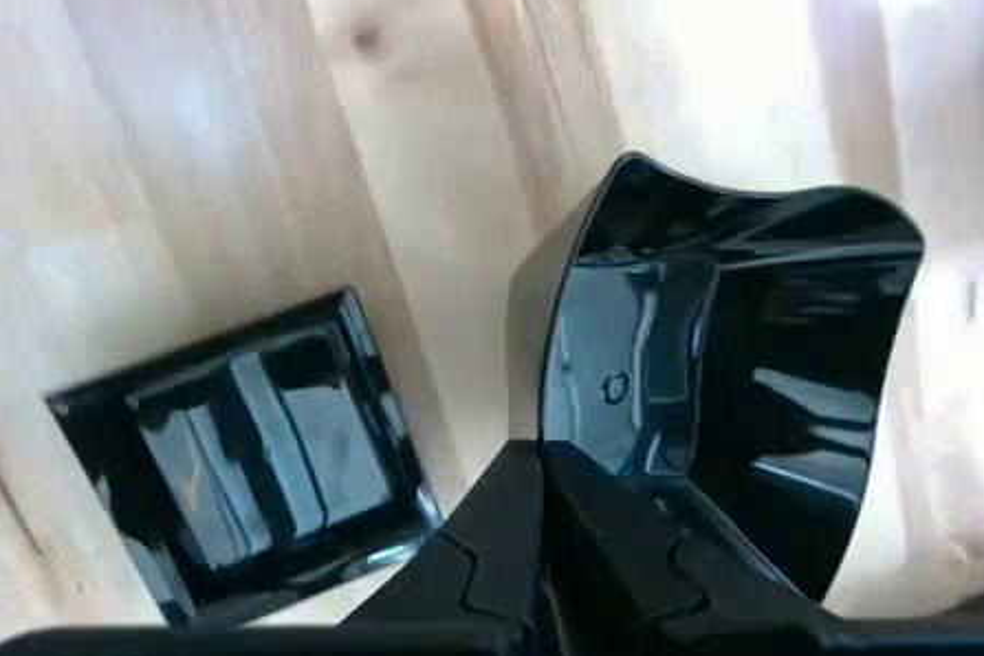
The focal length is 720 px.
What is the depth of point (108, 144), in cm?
14.3
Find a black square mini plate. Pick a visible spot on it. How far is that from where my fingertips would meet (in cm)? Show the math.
Where the fingertips would meet: at (558, 480), depth ≈ 10.9 cm
Black square mini plate: at (243, 445), depth ≈ 15.9 cm
Forward = object depth - fingertip depth = 15.9 - 10.9 = 5.0 cm
Right of the fingertips ≈ -6.4 cm
Down from the fingertips ≈ 0.1 cm
Total distance = √(forward² + right² + down²) = √(5.0² + (-6.4)² + 0.1²) = 8.1 cm
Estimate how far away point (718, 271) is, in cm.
14.6
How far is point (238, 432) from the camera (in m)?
0.157
